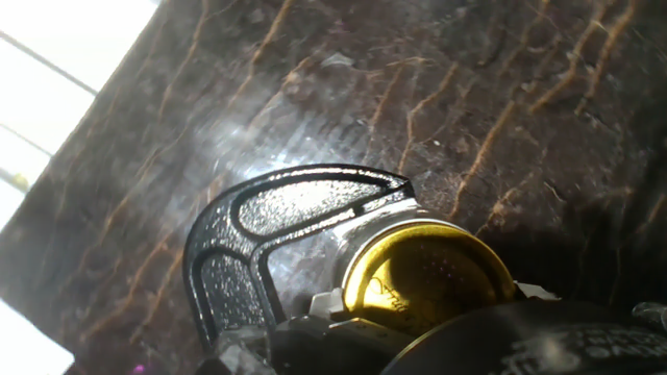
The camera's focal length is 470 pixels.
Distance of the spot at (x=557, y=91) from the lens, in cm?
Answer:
29 cm
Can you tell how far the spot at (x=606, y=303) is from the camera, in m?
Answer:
0.28 m
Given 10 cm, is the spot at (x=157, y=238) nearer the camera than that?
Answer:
No
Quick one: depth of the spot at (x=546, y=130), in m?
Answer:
0.29 m
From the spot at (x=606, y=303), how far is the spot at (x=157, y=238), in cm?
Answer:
27 cm
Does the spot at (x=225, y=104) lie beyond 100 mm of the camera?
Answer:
Yes
